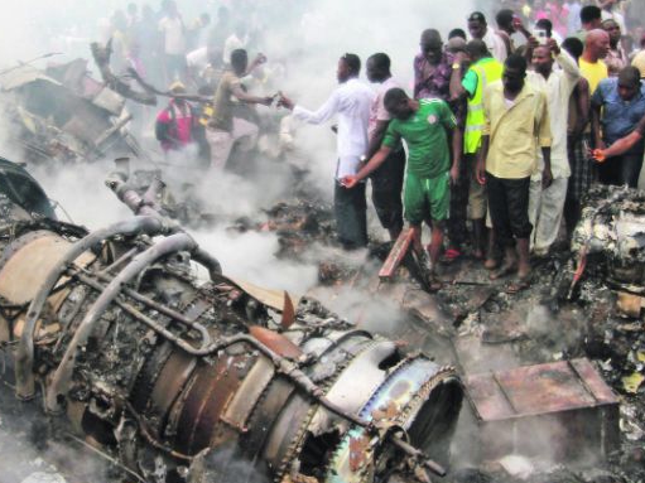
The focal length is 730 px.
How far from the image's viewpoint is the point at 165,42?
15.6 meters

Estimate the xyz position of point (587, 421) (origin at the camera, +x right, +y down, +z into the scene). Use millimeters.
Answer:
(1737, 1182, 4823)

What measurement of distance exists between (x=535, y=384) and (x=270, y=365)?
220 centimetres

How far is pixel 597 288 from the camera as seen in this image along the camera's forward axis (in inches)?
232

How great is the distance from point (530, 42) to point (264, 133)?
175 inches

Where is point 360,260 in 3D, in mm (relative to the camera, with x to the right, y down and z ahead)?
(385, 191, 7403)

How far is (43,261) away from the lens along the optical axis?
4866 millimetres

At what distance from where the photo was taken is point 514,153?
6.17 metres

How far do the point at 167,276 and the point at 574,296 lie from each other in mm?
3364

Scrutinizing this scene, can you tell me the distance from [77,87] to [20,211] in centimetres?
554

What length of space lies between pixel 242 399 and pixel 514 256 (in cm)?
388

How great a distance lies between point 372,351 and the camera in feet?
12.9

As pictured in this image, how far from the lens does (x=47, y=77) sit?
1008 centimetres

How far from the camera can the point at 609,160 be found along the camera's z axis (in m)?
6.74

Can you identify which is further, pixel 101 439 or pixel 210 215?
pixel 210 215

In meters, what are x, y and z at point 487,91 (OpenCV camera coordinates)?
(1.42, -1.29, 6.22)

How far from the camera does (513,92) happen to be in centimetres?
602

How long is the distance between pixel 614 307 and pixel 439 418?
7.41 feet

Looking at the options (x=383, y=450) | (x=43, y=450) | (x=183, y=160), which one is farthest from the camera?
(x=183, y=160)

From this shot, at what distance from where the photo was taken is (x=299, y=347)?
4.02 metres

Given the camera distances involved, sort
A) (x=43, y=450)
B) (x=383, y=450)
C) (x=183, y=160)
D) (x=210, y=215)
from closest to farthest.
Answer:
(x=383, y=450) < (x=43, y=450) < (x=210, y=215) < (x=183, y=160)

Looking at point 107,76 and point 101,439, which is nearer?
point 101,439

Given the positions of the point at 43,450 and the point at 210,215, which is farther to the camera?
the point at 210,215
